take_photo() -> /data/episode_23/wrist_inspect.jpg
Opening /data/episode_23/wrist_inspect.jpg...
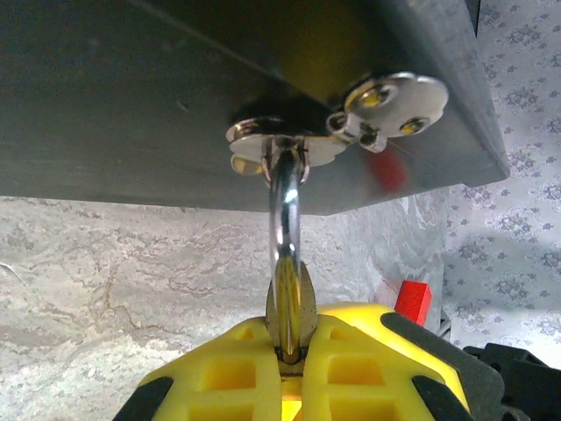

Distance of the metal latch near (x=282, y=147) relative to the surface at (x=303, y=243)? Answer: about 183mm
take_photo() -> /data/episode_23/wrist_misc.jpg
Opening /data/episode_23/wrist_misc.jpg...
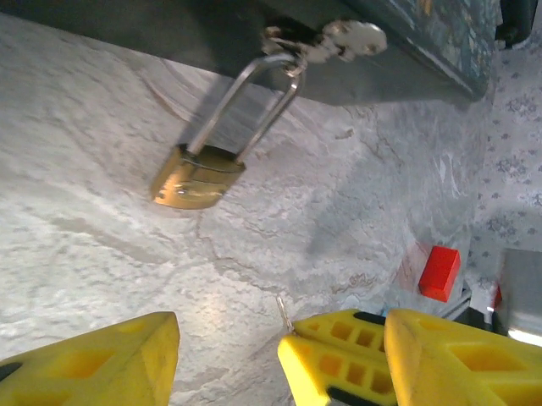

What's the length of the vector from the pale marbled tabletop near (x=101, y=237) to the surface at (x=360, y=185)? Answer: about 200mm
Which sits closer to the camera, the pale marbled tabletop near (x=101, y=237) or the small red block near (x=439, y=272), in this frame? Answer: the pale marbled tabletop
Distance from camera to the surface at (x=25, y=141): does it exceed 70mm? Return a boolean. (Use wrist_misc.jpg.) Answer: true
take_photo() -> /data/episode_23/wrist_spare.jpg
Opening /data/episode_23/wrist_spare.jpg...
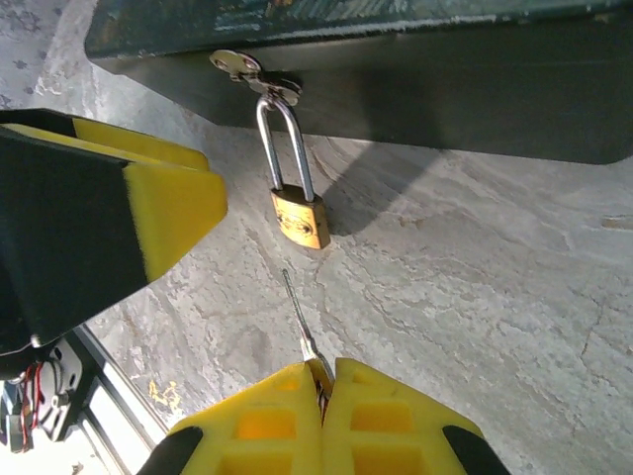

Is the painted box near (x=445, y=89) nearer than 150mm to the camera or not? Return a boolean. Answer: true
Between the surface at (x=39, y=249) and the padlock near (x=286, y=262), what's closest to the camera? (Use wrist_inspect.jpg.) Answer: the padlock near (x=286, y=262)
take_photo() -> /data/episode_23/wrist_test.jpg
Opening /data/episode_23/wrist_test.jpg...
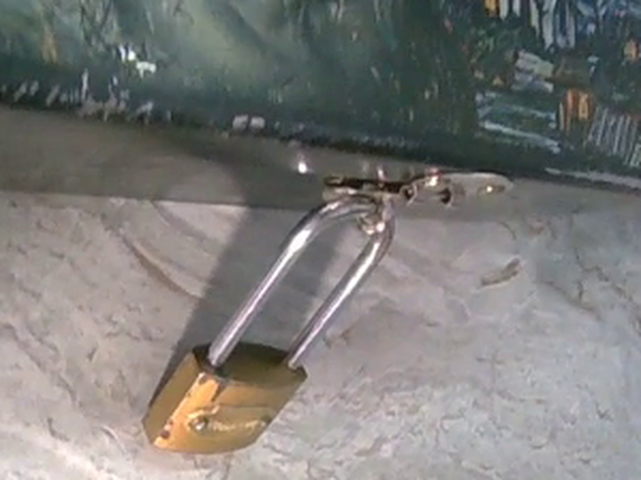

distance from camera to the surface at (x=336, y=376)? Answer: about 236mm
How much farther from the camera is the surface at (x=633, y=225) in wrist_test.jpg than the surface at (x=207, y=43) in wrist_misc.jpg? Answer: 258mm
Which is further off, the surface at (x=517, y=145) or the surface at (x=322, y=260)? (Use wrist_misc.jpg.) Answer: the surface at (x=517, y=145)
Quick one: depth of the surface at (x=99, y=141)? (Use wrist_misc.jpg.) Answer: about 116mm
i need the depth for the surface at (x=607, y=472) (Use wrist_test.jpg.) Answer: about 346mm
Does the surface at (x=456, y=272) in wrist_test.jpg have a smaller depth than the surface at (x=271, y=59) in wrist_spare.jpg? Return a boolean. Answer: false
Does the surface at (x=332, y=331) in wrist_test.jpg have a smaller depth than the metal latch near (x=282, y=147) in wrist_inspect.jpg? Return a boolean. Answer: false
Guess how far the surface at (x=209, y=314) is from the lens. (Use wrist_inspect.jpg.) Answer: about 184mm
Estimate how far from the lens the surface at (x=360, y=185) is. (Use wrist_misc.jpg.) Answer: about 267mm
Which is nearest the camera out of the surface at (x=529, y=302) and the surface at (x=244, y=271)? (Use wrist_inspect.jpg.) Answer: the surface at (x=244, y=271)
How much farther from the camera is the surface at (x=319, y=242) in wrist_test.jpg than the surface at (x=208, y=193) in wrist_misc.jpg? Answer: 101mm
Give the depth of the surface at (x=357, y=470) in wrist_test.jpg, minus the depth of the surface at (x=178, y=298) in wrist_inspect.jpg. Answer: 74mm
